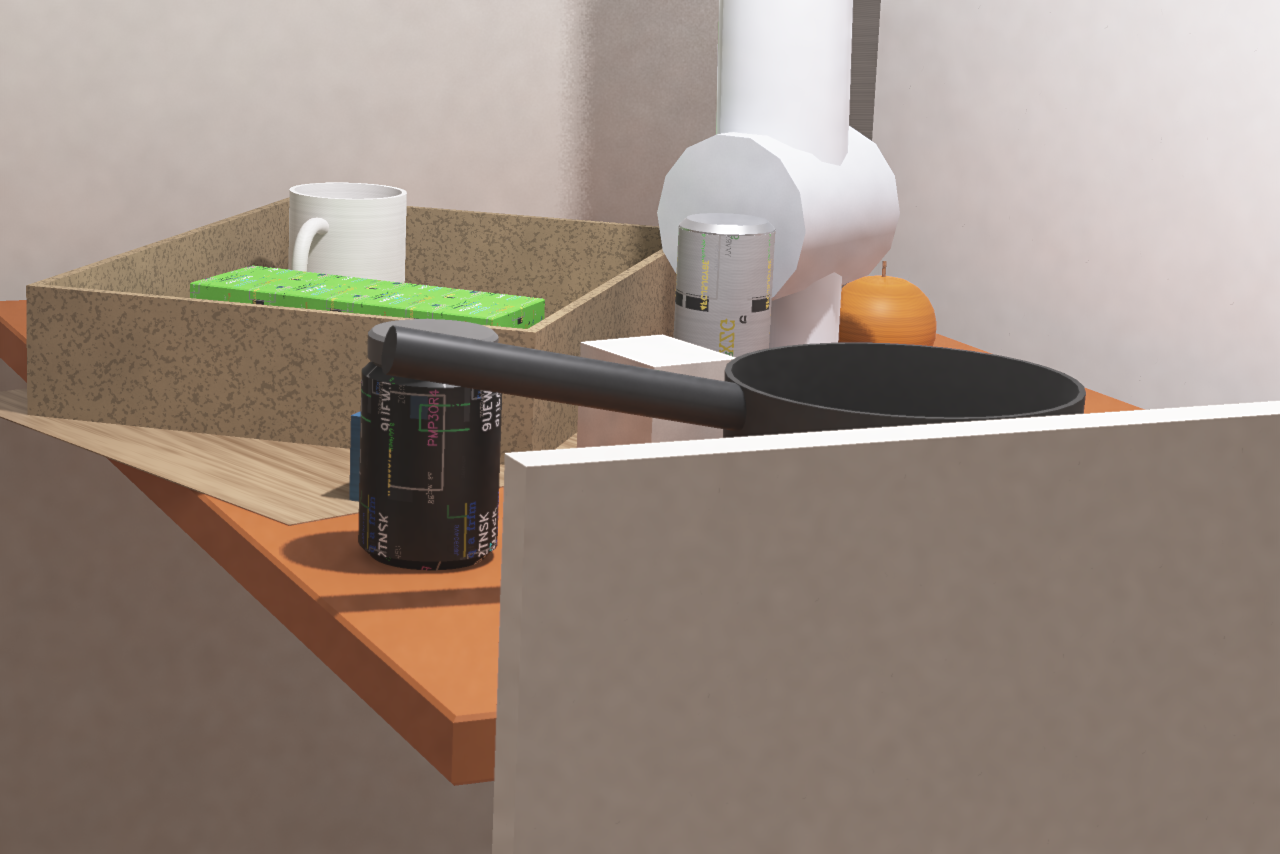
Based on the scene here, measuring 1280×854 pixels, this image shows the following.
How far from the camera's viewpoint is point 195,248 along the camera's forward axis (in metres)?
1.694

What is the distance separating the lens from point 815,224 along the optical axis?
1.475 m

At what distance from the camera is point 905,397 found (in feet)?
4.363

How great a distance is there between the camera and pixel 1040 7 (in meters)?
1.895

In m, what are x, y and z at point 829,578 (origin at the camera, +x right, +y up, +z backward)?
(0.071, -0.057, -0.992)

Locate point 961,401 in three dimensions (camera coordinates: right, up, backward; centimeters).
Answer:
(16.1, 1.3, -132.2)

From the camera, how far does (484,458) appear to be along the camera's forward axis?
1231 millimetres

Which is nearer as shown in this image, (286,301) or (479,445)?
(479,445)

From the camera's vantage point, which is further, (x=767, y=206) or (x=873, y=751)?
(x=767, y=206)

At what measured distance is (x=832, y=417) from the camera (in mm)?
1173

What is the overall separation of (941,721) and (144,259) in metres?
0.759

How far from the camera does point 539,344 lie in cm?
142.6

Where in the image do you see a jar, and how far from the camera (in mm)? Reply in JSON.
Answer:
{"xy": [427, 462], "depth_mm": 1217}

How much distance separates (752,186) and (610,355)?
18.5 centimetres

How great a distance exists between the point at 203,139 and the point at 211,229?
22.4 centimetres

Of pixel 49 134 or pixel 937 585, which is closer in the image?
pixel 937 585

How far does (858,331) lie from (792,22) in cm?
26.0

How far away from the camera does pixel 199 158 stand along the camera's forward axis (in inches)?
75.70
